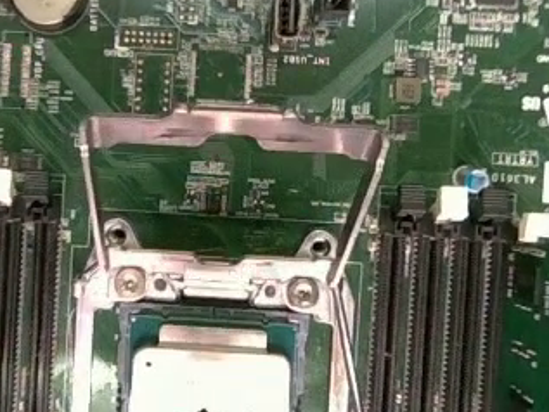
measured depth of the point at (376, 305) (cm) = 19
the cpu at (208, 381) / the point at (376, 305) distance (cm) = 5
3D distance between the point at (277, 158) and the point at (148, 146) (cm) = 4
